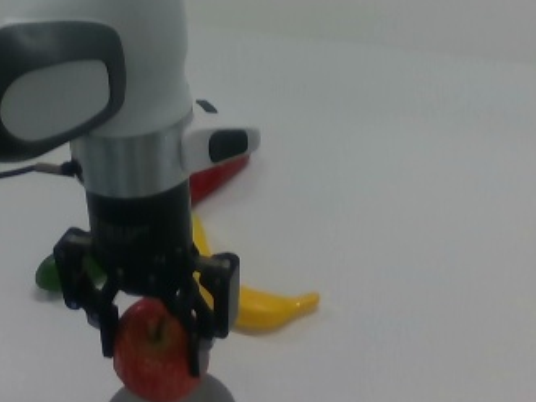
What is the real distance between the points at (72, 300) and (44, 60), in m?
0.27
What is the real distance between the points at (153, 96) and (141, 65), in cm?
2.7
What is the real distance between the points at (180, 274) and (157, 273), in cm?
1.6
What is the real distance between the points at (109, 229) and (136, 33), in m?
0.15
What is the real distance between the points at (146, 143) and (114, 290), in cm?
15.1
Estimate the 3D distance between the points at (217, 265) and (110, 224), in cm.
8.6
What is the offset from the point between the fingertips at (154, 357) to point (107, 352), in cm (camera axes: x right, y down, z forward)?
-3.7, -0.4, 0.1
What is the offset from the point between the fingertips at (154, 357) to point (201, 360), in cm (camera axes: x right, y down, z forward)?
3.6, -0.5, -2.6
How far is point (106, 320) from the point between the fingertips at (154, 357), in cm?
5.0
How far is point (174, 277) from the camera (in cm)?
71.1
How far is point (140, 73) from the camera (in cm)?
61.6
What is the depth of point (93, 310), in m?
0.75
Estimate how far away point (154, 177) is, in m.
0.65
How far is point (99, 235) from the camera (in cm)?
68.9
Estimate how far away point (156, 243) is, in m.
0.68
